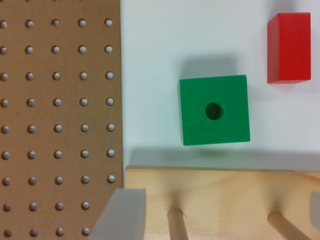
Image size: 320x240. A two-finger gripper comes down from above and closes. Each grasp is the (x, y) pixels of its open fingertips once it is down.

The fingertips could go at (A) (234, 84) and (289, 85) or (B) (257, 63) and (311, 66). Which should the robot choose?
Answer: B

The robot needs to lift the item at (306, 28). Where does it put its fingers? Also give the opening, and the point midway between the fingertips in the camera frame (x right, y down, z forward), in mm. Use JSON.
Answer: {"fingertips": [[280, 93], [290, 9]], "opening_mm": 80, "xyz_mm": [120, -65, 296]}

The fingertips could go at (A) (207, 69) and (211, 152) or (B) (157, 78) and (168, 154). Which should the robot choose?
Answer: A

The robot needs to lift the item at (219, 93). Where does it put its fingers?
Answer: [[167, 113], [253, 108]]

